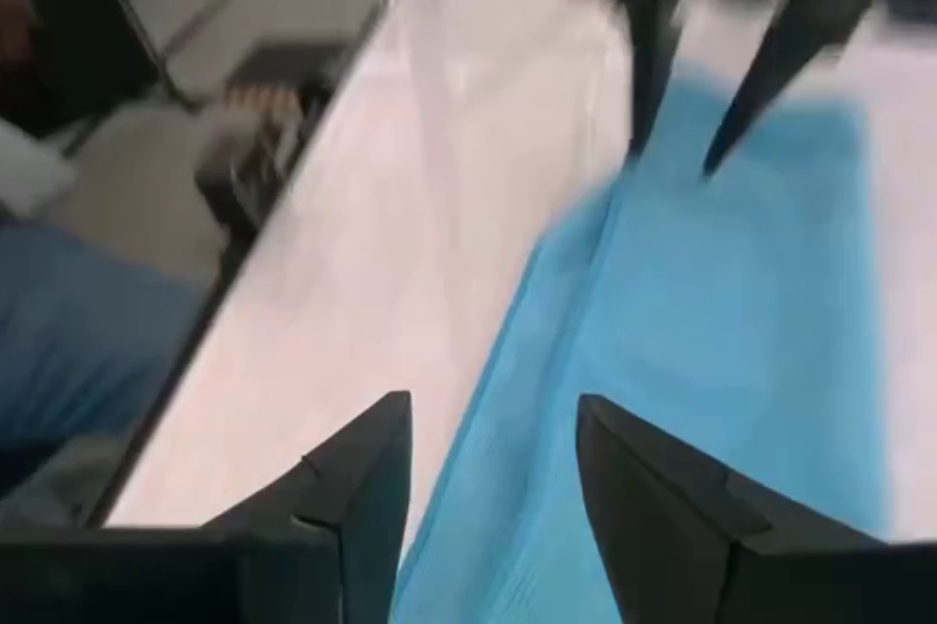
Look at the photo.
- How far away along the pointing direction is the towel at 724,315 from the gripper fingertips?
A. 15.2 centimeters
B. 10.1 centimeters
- A
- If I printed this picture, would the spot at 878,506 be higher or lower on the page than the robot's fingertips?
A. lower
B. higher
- A
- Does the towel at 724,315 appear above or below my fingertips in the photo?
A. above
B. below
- A
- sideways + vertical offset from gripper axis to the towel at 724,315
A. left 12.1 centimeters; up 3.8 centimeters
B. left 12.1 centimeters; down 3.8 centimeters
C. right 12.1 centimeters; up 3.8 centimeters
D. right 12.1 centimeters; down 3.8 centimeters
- D
